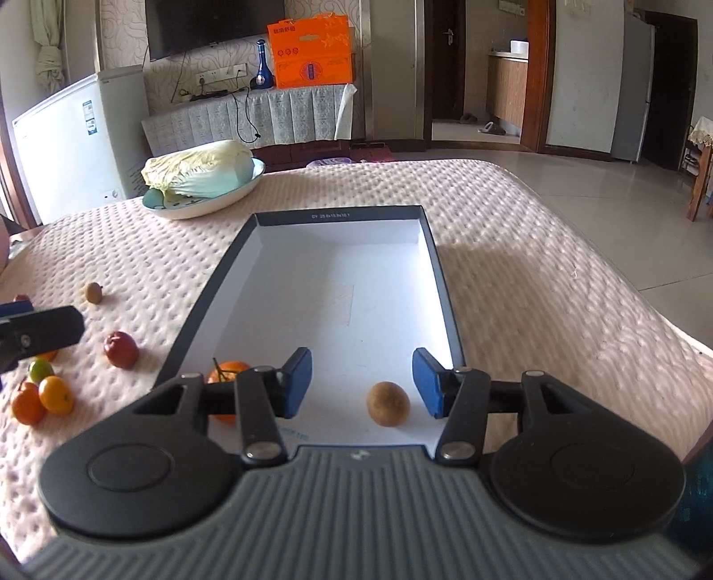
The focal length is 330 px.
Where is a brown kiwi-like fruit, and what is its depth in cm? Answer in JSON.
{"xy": [388, 404], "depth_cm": 16.4}
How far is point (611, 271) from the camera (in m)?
0.282
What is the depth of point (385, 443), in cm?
16.8
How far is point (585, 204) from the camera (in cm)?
156.0
